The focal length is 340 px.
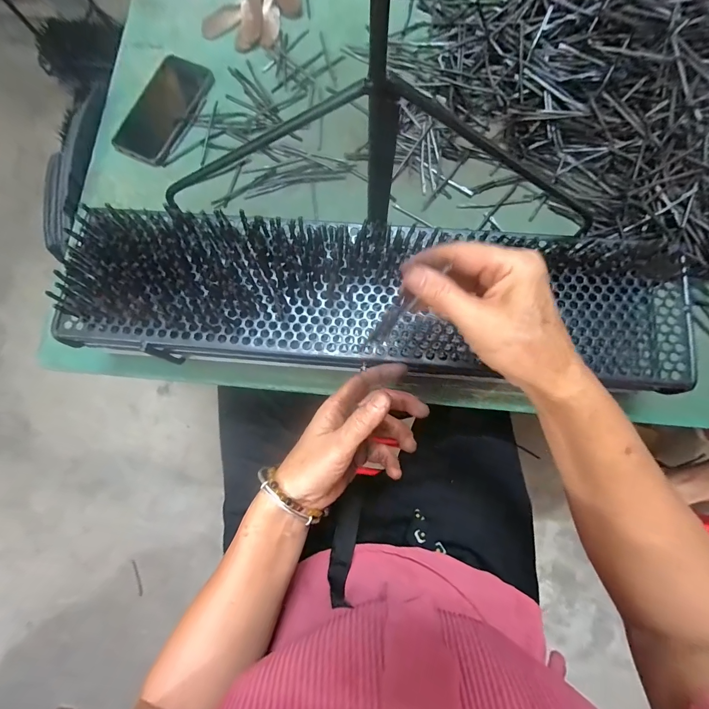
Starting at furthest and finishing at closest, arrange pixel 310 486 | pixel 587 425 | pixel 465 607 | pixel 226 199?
pixel 226 199
pixel 465 607
pixel 310 486
pixel 587 425

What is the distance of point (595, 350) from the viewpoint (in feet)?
1.03

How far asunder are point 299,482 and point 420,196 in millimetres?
379

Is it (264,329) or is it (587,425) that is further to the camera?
(264,329)

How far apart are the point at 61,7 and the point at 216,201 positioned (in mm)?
1257

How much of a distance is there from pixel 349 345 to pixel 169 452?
3.047 feet

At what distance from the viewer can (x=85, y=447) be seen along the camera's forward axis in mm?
1027

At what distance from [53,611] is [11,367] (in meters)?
0.74

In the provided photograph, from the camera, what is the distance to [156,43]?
1.617 ft

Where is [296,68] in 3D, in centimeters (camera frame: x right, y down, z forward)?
(-8.3, -41.1, 48.2)

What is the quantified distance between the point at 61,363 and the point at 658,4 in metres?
0.82

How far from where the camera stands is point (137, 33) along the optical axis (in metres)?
0.49

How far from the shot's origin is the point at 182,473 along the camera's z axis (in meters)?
1.00

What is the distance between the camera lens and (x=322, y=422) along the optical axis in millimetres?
276

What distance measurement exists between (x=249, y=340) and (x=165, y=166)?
32.3 cm

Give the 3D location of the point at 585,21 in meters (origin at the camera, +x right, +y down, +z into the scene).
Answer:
(0.283, -0.407, 0.411)

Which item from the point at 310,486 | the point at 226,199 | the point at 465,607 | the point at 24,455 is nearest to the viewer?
the point at 310,486

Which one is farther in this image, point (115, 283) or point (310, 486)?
point (115, 283)

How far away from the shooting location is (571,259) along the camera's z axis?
1.060 ft

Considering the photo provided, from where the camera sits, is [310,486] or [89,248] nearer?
[310,486]

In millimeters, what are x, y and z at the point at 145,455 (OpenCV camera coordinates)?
(-625, 303, 1002)

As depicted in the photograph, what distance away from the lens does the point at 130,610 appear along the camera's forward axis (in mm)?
922

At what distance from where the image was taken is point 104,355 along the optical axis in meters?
0.41
